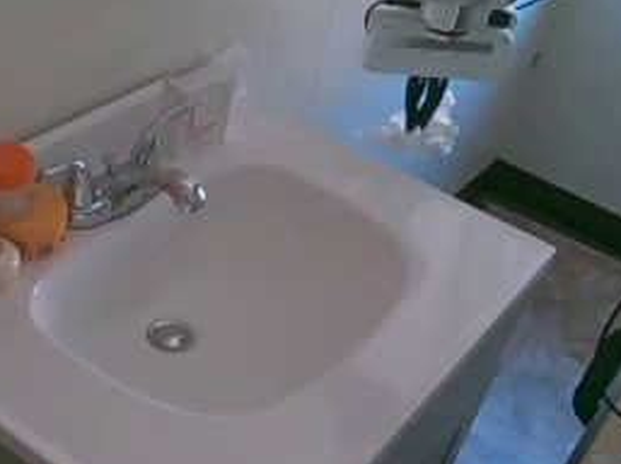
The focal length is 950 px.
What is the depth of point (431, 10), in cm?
118.9
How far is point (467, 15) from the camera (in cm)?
118.8
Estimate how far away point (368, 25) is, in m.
1.227
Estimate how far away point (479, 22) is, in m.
1.201
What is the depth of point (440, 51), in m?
1.242
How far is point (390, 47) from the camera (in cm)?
123.3
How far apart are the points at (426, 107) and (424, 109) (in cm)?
0.5
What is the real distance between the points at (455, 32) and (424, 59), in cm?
5.2
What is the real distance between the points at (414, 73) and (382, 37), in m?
0.071
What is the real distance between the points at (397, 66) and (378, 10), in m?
0.077
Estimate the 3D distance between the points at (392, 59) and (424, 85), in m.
0.066
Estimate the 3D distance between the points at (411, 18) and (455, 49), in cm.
7.5
